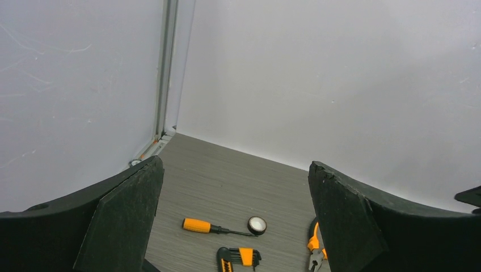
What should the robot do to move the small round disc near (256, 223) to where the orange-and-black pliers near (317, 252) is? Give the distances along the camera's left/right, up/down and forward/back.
5.0 inches right / 2.0 inches down / 1.2 inches back
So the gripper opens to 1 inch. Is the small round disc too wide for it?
yep
